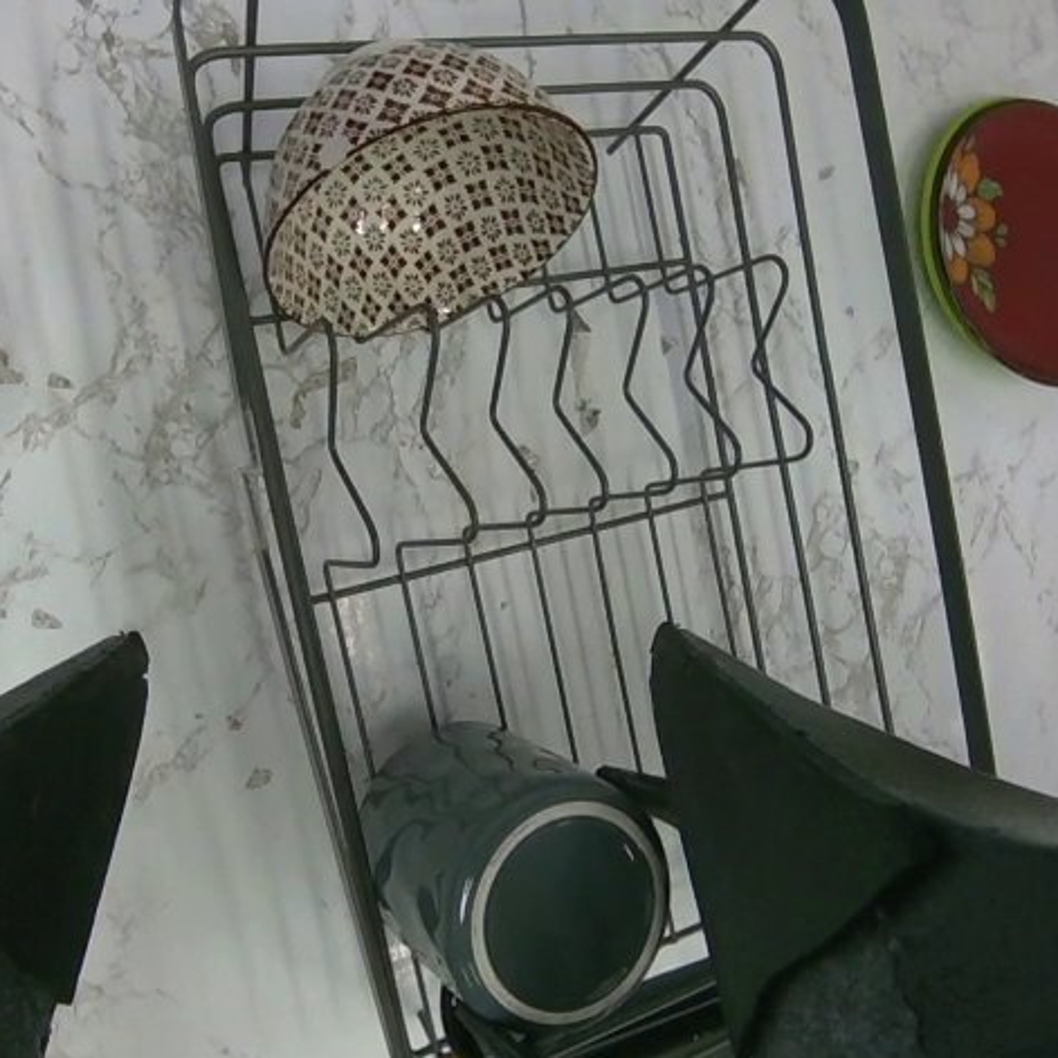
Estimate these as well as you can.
Q: gripper aperture needed for the speckled beige-brown patterned bowl located at (434, 178)?
A: 7.8 cm.
Q: Quick one: depth of the mug located at (520, 874)?
A: 27.1 cm.
Q: Depth to the speckled beige-brown patterned bowl located at (434, 178), please.
A: 26.4 cm.
Q: Give the true size of the mug located at (520, 874) along its longest axis.
A: 12.0 cm.
Q: distance from camera to the dish rack located at (621, 450)?
A: 41.3 cm.
